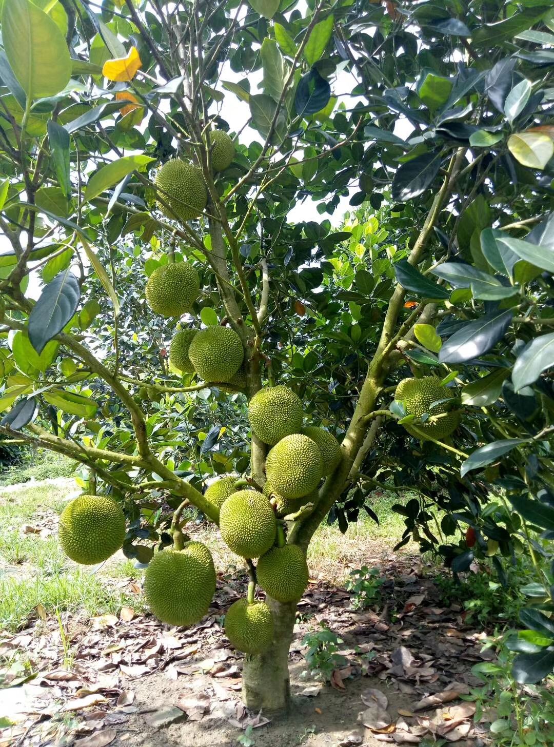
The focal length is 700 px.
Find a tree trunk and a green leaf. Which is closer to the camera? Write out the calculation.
Tree trunk: pixel (271, 666), depth ≈ 209.5 cm
Green leaf: pixel (54, 309), depth ≈ 128.9 cm
Depths: 128.9 < 209.5
Answer: green leaf
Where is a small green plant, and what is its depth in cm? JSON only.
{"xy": [322, 653], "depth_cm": 243.1}
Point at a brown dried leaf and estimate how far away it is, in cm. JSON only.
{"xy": [442, 696], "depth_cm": 226.8}
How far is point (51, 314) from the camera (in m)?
1.282
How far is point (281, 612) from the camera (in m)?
2.097
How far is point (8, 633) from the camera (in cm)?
299.3
